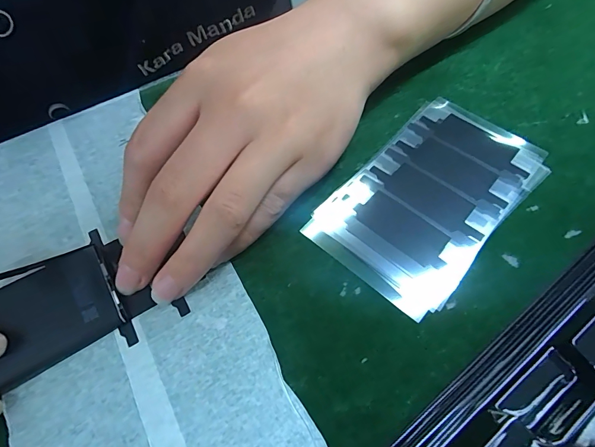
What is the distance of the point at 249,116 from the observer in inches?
5.14

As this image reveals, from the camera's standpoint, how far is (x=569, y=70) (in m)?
0.197

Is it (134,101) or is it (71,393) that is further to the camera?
(134,101)

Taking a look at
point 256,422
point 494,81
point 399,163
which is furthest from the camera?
point 494,81

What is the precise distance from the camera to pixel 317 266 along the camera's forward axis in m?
0.145

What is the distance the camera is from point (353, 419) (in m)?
0.117

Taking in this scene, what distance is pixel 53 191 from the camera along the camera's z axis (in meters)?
0.173

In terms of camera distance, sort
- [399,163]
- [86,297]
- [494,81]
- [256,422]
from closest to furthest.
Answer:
[256,422] < [86,297] < [399,163] < [494,81]

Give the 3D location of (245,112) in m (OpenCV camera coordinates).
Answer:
(-0.019, -0.041, 0.130)

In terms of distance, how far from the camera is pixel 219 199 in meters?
0.127

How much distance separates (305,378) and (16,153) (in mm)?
182

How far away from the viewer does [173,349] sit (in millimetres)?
133

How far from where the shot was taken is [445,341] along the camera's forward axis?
0.127m

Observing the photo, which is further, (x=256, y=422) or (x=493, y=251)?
(x=493, y=251)

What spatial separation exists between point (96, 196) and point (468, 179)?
6.89 inches

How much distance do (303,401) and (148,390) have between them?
0.182 feet

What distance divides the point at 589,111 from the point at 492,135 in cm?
5.5

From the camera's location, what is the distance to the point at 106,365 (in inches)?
5.22

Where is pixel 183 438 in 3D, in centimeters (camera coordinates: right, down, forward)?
(-3.8, 7.2, 11.9)

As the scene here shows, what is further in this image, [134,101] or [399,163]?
[134,101]

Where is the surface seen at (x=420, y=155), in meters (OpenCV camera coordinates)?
(0.060, -0.033, 0.169)

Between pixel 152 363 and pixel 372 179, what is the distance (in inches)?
4.65
